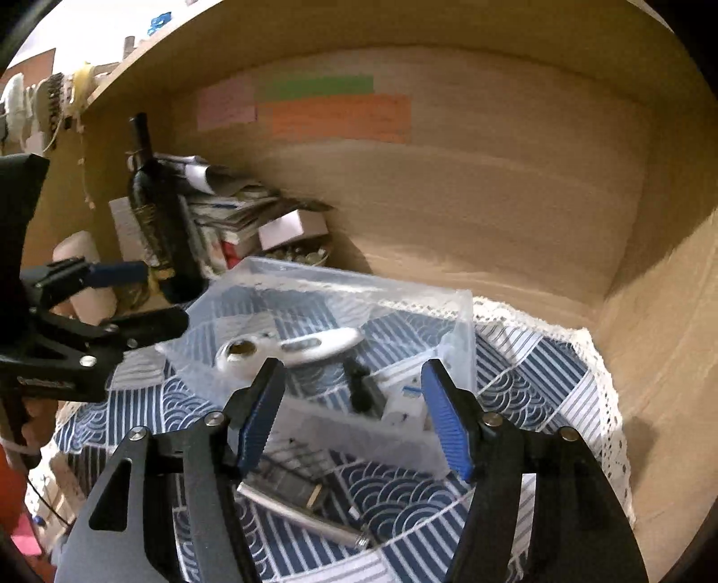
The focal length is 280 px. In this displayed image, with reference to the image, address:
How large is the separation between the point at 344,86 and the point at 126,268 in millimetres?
304

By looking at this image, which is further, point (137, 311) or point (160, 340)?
point (137, 311)

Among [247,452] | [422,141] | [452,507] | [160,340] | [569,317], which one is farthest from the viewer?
[569,317]

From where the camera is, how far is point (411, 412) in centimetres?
19.4

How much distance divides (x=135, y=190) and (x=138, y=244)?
0.454 feet

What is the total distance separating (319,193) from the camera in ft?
1.216

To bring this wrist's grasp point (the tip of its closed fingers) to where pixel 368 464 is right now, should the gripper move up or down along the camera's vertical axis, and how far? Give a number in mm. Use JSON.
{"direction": "down", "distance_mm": 94}

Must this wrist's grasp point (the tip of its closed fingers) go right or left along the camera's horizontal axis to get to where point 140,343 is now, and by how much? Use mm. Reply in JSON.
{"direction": "left", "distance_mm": 105}

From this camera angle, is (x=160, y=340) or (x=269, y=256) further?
(x=269, y=256)

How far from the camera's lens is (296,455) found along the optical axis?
0.194 m

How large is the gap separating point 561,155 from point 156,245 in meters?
0.504

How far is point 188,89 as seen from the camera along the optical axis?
1.097 feet

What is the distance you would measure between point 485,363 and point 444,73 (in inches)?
12.54

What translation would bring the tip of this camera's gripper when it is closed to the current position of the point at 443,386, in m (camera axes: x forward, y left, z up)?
(-0.033, -0.033, 0.003)

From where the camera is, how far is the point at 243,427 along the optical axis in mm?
75

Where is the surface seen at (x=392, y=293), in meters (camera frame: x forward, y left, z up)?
(0.287, -0.044, 0.004)

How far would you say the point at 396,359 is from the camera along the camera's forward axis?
0.278 m

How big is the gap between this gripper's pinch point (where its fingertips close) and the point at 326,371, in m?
0.144

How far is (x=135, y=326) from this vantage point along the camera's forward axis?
0.107 metres

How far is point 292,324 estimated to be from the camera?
32.0cm

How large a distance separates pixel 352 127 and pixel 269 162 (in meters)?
0.144

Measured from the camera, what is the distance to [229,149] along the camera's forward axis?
0.382 m

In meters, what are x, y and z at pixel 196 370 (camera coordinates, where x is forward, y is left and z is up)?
(0.186, 0.118, -0.056)

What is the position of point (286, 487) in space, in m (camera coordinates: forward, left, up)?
(0.167, 0.048, -0.140)

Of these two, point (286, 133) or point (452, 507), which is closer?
point (452, 507)

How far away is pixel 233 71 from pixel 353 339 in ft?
1.412

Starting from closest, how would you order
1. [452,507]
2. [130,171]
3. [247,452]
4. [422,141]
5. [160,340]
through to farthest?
[247,452] → [160,340] → [452,507] → [422,141] → [130,171]
